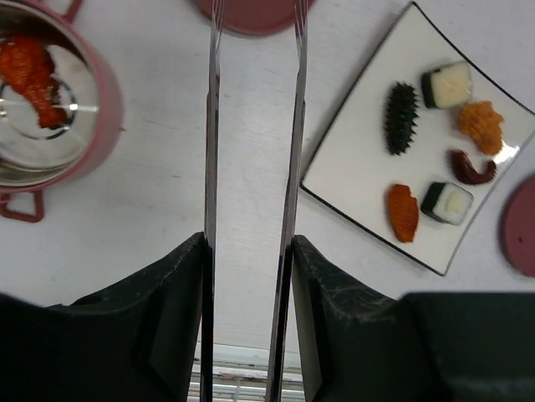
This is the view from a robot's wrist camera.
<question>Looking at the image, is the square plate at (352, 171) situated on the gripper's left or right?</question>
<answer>Going by the photo, right.</answer>
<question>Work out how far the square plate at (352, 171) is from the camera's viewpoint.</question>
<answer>It's roughly 35.2 cm from the lens.</answer>
